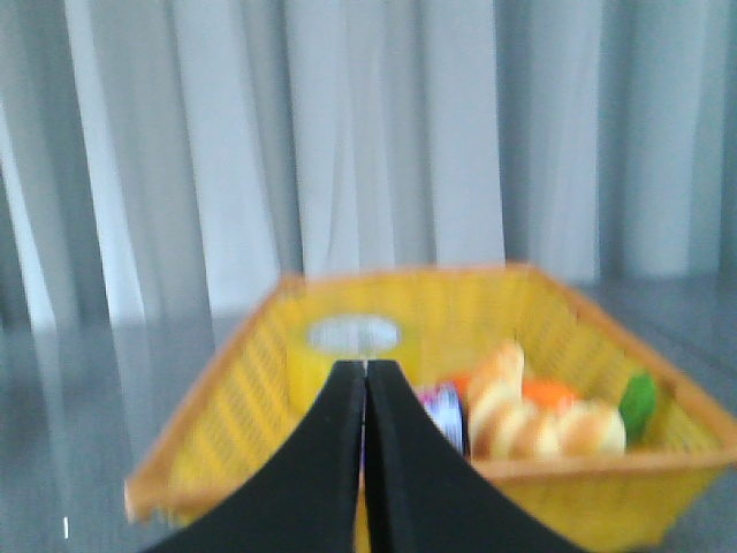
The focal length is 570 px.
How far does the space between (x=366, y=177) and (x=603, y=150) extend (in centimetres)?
32.3

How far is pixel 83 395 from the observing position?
53.1 centimetres

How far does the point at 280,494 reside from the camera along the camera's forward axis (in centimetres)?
6.8

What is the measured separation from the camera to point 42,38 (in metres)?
0.696

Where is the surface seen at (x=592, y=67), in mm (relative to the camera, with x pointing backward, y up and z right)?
(-713, 244, 284)

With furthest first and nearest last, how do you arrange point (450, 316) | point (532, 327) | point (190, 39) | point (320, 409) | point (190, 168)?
point (190, 168), point (190, 39), point (450, 316), point (532, 327), point (320, 409)

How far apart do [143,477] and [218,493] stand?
39 mm

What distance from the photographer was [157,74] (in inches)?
27.78

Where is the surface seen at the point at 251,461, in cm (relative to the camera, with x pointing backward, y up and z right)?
(-35.9, -12.5, -7.1)

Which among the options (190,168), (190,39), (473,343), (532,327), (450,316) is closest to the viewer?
(532,327)

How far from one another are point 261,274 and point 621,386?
19.90 inches

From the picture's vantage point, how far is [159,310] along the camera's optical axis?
2.564 ft

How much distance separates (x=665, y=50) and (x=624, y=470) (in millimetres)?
631

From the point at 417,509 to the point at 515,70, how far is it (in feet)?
2.475

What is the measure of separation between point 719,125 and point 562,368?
19.97 inches

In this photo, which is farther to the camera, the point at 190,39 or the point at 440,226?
the point at 440,226

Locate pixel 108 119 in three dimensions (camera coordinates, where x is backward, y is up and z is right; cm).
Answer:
(-73.1, 18.4, -32.7)

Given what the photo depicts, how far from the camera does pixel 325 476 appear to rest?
72 millimetres

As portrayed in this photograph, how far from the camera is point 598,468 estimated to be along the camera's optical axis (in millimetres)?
259

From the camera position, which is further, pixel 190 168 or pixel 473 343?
pixel 190 168

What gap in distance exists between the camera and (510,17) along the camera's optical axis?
725 millimetres

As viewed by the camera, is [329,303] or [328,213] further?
[328,213]

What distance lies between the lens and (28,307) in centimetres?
76.7
